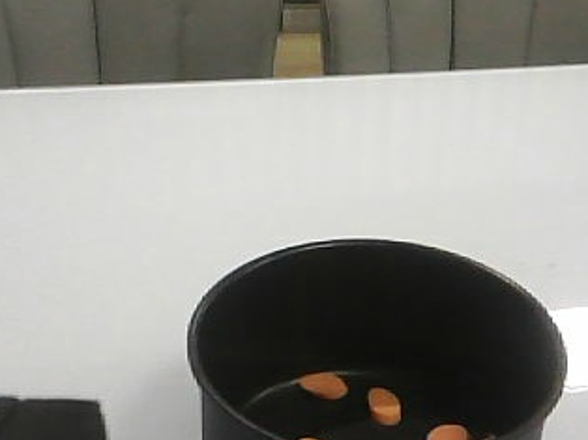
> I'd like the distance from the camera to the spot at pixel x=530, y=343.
16.9 inches
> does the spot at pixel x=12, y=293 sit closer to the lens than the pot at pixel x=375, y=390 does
no
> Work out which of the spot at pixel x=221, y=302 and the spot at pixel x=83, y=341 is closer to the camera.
the spot at pixel x=221, y=302
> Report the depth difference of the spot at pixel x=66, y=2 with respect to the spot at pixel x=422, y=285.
33.0 inches
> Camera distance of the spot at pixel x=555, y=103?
35.8 inches
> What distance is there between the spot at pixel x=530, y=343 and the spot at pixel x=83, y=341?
10.4 inches
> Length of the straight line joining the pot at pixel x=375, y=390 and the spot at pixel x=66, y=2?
38.3 inches
